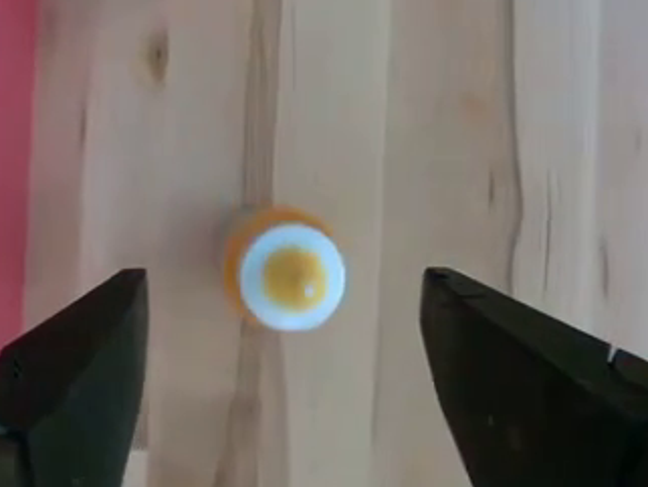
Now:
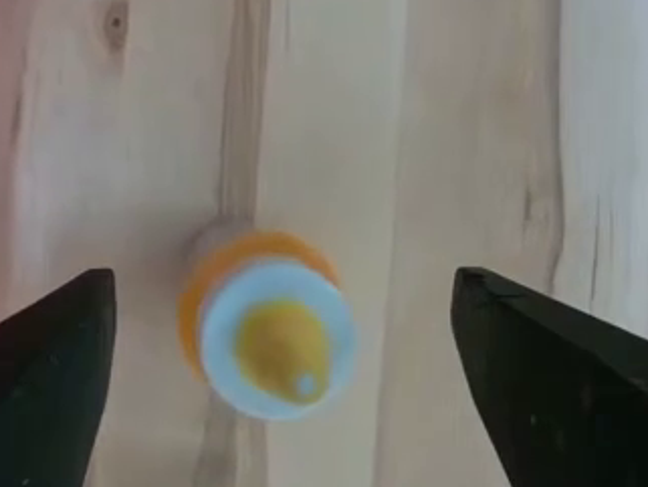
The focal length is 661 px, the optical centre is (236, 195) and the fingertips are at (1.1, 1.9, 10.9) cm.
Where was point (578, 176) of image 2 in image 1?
[532, 165]
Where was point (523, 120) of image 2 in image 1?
[486, 121]
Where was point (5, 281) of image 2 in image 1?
[76, 259]
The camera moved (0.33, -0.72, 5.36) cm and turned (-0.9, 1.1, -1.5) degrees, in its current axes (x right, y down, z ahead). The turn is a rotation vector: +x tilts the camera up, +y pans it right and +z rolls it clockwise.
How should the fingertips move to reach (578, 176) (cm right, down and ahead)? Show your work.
In image 1: (532, 165)
Lens distortion: small
With the camera's turn undone = (532, 165) rotated by (0.9, -1.1, 1.5) degrees = (518, 162)
Parallax in x = 518 - 578 = -60 px
Pixels from centre = 518 - 236 = 282 px
Depth = (focal length * move right - pixels from centre * move ahead) / parallax = (661 * 0.33 - 282 * 5.36) / (-60) = (218.13 - 1511.52) / (-60) = -1293.39 / (-60) = 21.6 cm
Right of the camera = (x - centre x) * depth / focal length = (578 - 236) * 21.6 / 661 = 11.2 cm
Down from the camera = (y - centre y) * depth / focal length = (176 - 195) * 21.6 / 661 = -0.6 cm
From the fingertips = (right, down, depth) - fingertips = (11.2, -0.6, 21.6) - (1.1, 1.9, 10.9) = (10.1, -2.5, 10.7) cm
If I closed now, would that point be between the fingertips? no
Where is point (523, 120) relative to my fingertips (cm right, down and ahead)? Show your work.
In image 1: (486, 121)
Lens distortion: small
With the camera's turn undone = (486, 121) rotated by (0.9, -1.1, 1.5) degrees = (474, 117)
Parallax in x = 474 - 523 = -49 px
Pixels from centre = 474 - 236 = 238 px
Depth = (focal length * move right - pixels from centre * move ahead) / parallax = (661 * 0.33 - 238 * 5.36) / (-49) = (218.13 - 1275.68) / (-49) = -1057.55 / (-49) = 21.6 cm
Right of the camera = (x - centre x) * depth / focal length = (523 - 236) * 21.6 / 661 = 9.4 cm
Down from the camera = (y - centre y) * depth / focal length = (120 - 195) * 21.6 / 661 = -2.5 cm
From the fingertips = (right, down, depth) - fingertips = (9.4, -2.5, 21.6) - (1.1, 1.9, 10.9) = (8.3, -4.4, 10.7) cm
If I closed now, would that point be between the fingertips? no
